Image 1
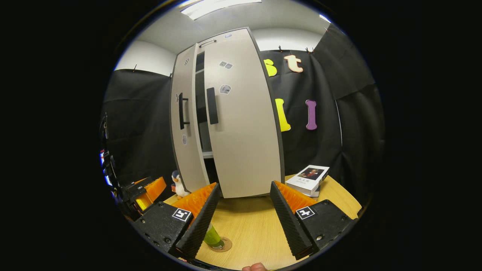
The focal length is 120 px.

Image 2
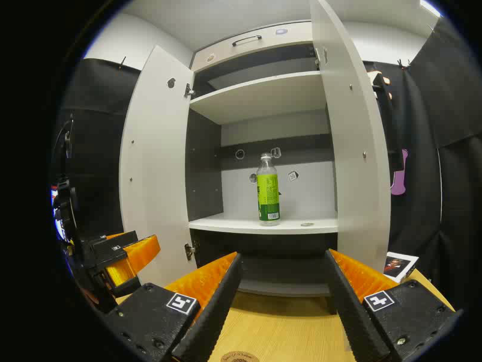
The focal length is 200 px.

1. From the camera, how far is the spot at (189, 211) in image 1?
about 76mm
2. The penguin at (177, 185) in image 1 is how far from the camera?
about 493mm
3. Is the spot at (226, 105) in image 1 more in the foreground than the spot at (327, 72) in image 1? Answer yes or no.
yes
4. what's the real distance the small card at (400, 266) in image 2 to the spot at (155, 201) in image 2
about 772mm
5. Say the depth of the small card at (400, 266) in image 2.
about 370mm
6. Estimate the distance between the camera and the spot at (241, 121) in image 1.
about 371mm
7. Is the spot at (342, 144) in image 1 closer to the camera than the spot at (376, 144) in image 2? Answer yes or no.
no
